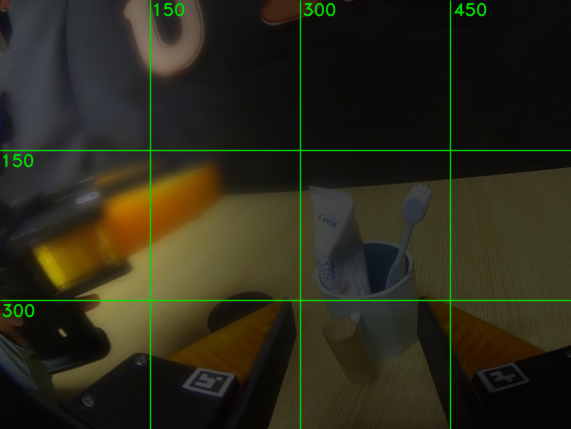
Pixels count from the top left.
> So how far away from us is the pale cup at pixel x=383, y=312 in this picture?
roughly 21.1 centimeters
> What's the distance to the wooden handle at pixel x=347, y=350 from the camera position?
roughly 18.8 centimeters
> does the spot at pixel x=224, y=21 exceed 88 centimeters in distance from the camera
nope
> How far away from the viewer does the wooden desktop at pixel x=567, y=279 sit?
roughly 21.1 centimeters
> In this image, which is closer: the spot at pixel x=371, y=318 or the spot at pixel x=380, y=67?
the spot at pixel x=371, y=318
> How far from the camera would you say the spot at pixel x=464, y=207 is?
roughly 43.8 centimeters
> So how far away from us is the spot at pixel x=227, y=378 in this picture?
roughly 7.9 centimeters
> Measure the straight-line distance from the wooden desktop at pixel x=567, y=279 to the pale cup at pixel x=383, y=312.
roughly 23.5 centimeters
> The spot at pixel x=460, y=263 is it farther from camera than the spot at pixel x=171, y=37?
nope
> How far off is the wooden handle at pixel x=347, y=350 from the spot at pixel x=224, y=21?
roughly 63.6 centimeters
